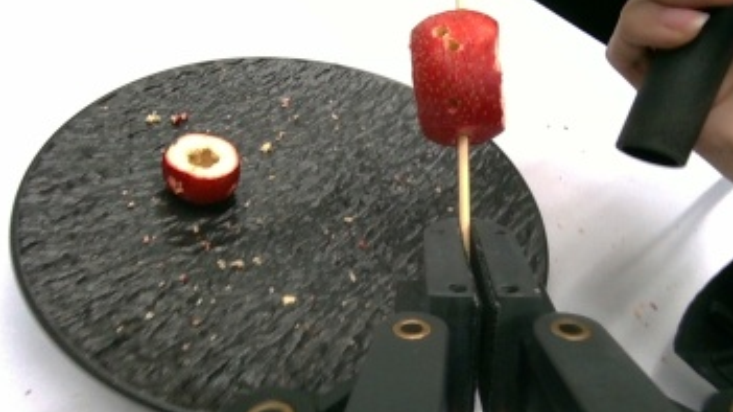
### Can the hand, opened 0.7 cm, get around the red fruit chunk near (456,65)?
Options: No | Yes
No

